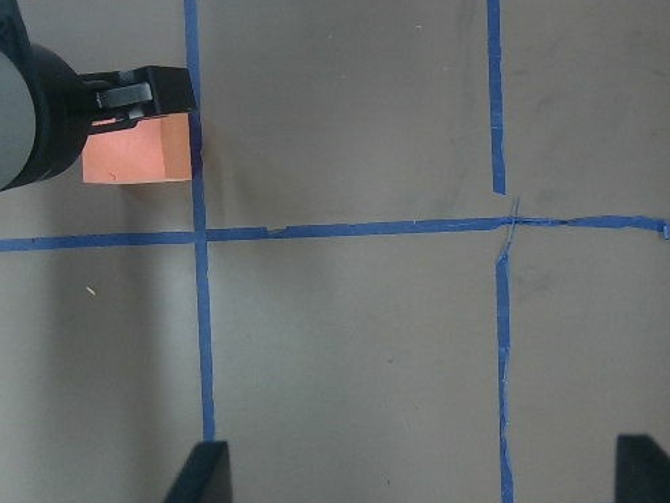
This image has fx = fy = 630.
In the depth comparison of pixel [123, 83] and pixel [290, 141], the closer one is pixel [123, 83].
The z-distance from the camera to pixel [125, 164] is 0.457 metres.
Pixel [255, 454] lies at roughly 0.531 metres from the camera.
